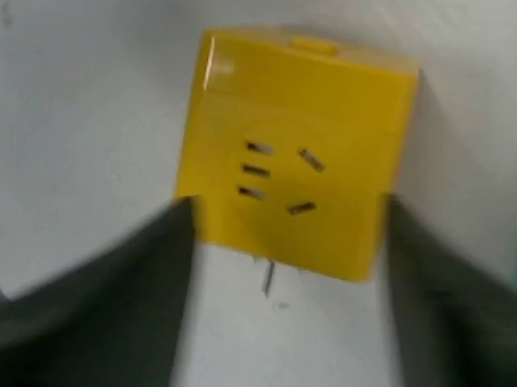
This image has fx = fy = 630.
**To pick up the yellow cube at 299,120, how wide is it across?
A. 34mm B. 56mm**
B. 56mm

